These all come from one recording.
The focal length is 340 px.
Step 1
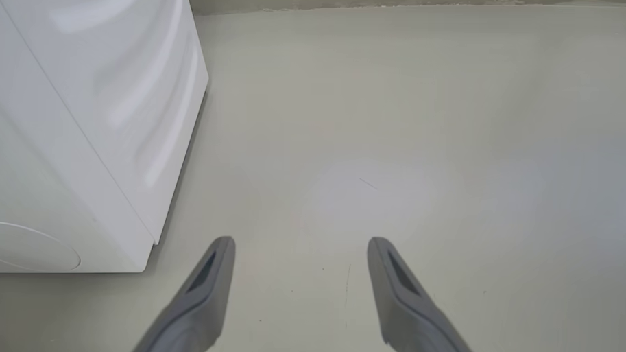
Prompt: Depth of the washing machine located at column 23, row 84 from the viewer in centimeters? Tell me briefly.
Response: Looks like 21.1 cm.

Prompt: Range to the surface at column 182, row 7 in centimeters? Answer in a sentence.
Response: The surface at column 182, row 7 sits about 50.3 cm away.

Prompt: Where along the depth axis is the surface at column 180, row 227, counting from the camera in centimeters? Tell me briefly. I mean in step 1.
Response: About 43.9 cm from the camera.

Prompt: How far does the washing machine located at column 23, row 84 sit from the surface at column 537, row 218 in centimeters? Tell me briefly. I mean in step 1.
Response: Estimated: 53.9 cm.

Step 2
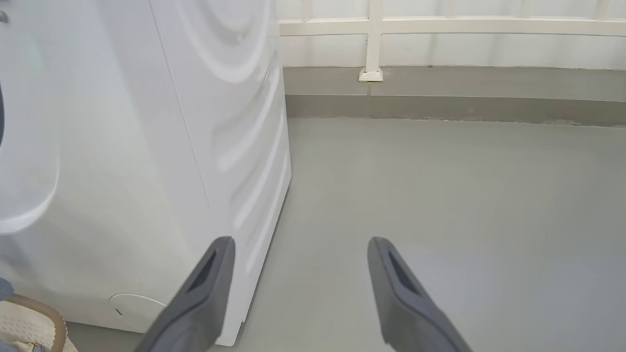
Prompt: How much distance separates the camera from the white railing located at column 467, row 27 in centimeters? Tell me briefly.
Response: 96.0 cm, roughly.

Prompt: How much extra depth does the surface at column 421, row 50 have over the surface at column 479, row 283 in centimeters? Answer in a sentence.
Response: I'd say 59.3 cm.

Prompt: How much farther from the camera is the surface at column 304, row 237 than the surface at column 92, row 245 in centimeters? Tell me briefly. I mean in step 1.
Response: About 11.1 cm.

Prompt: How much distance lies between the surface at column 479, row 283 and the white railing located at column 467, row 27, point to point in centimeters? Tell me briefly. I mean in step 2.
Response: roughly 71.8 cm

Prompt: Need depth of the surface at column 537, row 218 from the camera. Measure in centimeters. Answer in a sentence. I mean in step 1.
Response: I'd say 44.4 cm.

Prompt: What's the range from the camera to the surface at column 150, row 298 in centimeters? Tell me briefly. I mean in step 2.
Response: Depth: 38.3 cm.

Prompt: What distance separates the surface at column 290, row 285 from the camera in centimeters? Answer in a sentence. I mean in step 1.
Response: It's 38.5 cm away.

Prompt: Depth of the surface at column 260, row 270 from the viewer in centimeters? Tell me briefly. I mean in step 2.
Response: Close to 55.4 cm.

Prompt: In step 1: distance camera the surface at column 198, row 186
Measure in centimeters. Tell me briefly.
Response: 48.8 cm.

